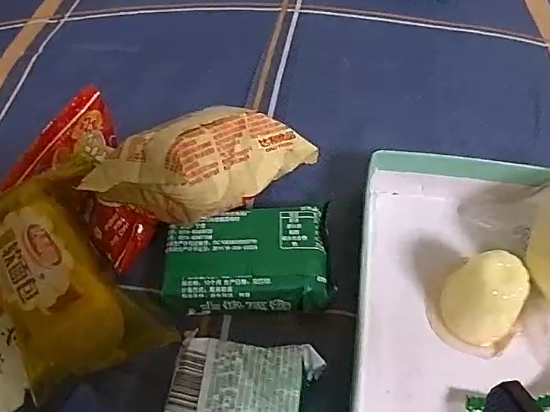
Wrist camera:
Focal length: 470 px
After turning the printed photo 180 degrees, which side of the red packet at (80, 128) is the cream bread packet at (201, 165) on, right or left?

left

If the red packet at (80, 128) is towed to the left on screen, is it being pulled toward the cream bread packet at (201, 165)?

no

If the photo were rotated 90 degrees clockwise, which would be further right: the dark green packet at (247, 268) or the red packet at (80, 128)?

the red packet

